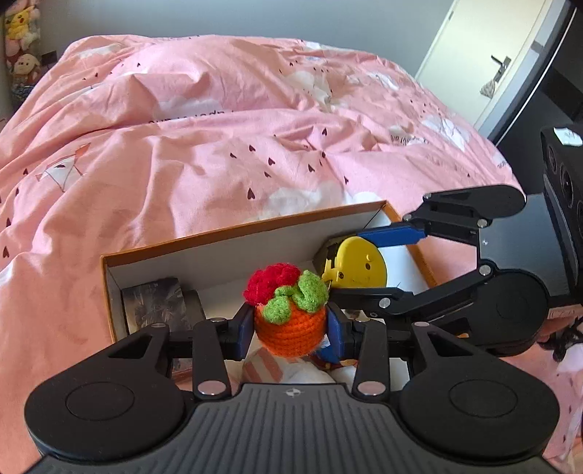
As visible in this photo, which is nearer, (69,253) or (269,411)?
(269,411)

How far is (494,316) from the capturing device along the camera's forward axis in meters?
0.100

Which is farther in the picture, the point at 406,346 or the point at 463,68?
the point at 463,68

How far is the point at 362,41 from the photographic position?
5.455ft

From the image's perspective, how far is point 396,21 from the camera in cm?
152.8

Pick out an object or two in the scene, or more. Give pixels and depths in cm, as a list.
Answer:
- pink duvet (204, 153): 37.8 cm
- red flower (289, 321): 13.2 cm
- open cardboard box (233, 233): 22.0 cm

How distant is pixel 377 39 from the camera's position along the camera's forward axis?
1668 millimetres

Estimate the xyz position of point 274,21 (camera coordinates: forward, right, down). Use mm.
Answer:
(1388, -123, -1508)

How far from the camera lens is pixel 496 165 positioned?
28.55 inches

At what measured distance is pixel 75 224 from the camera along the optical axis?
230 millimetres

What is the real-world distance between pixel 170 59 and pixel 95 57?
0.360 meters

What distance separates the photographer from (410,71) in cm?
199.2

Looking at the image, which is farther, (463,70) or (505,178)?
(463,70)

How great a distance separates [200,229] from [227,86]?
1.069 ft

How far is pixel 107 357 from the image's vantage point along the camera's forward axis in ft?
0.208

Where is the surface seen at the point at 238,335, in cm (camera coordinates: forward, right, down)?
(10.6, -2.2, 3.8)

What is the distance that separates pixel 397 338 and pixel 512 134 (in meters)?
2.300

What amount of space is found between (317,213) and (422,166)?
0.947 feet
